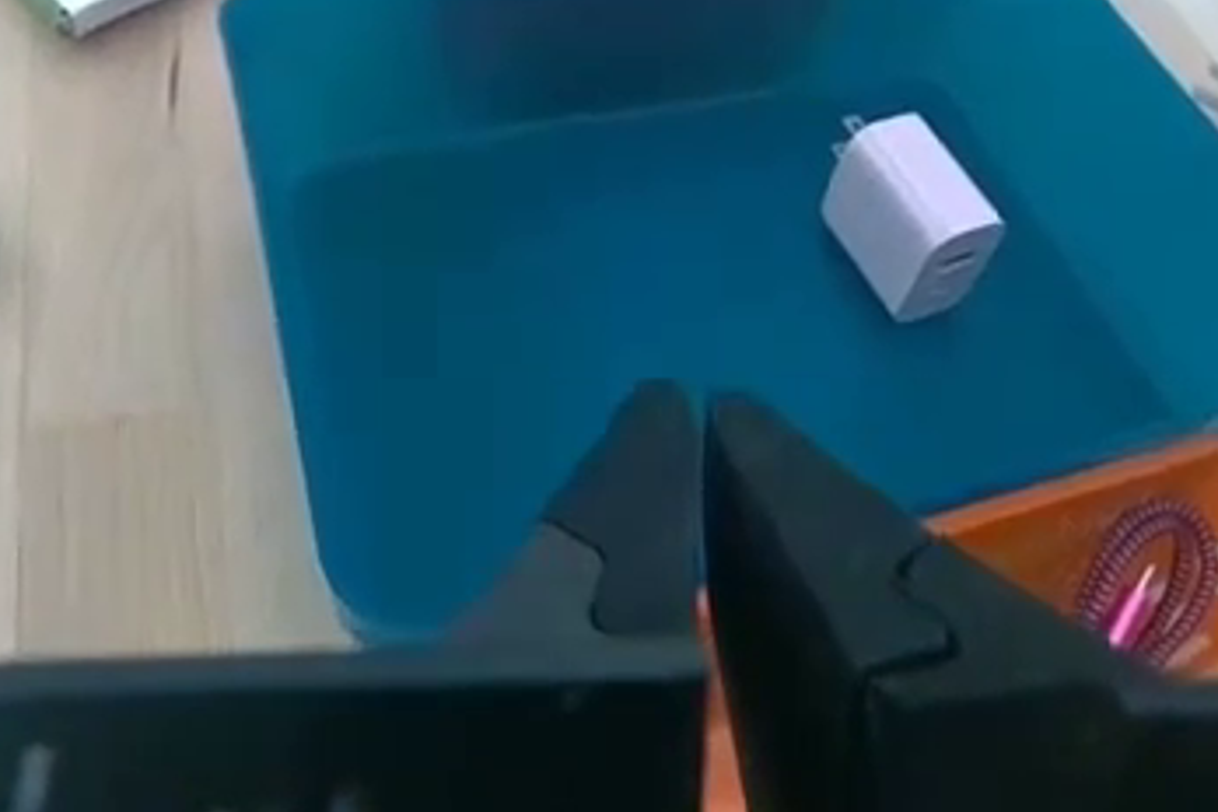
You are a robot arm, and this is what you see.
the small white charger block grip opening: 6 cm.
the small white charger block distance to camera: 31 cm.
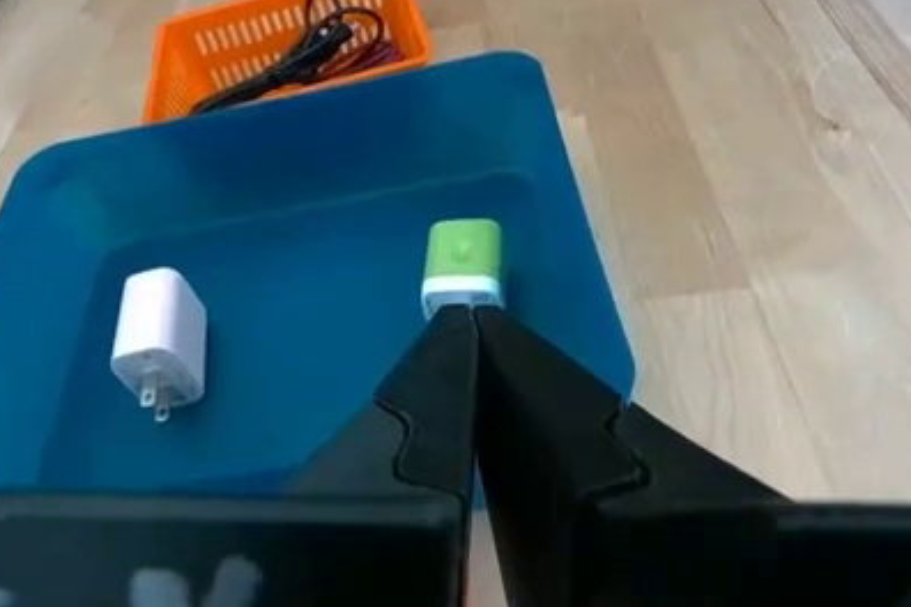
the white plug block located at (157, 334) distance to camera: 30 cm.
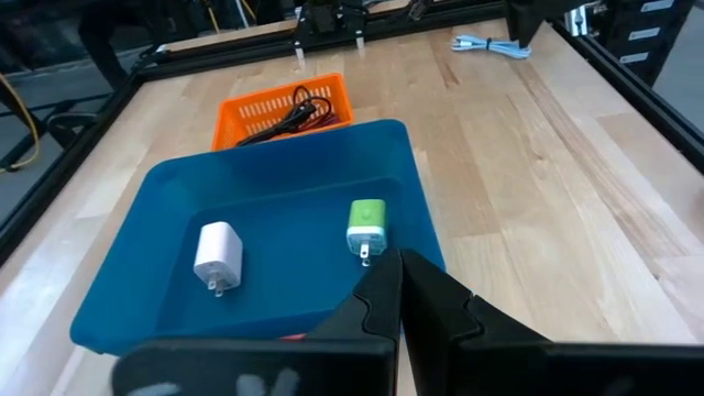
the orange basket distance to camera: 45 cm.
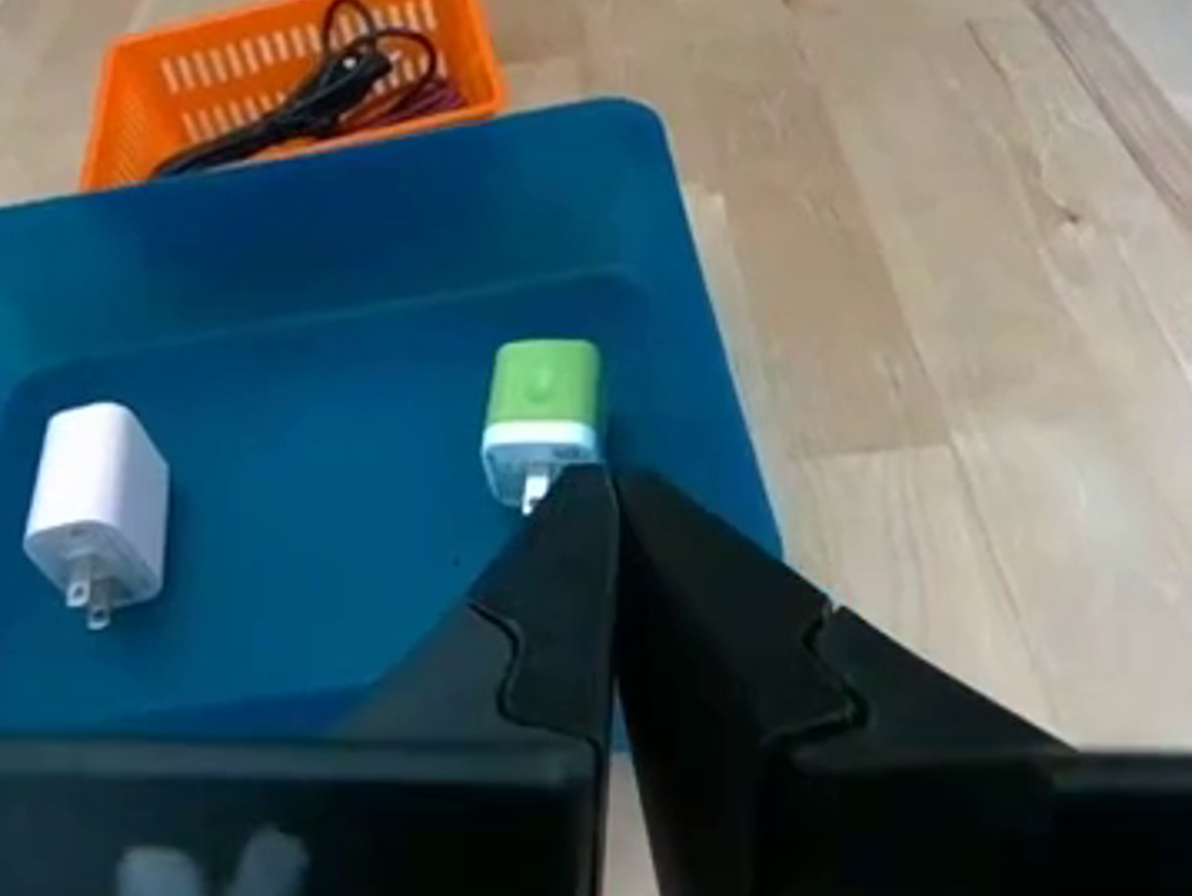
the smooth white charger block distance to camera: 29 cm.
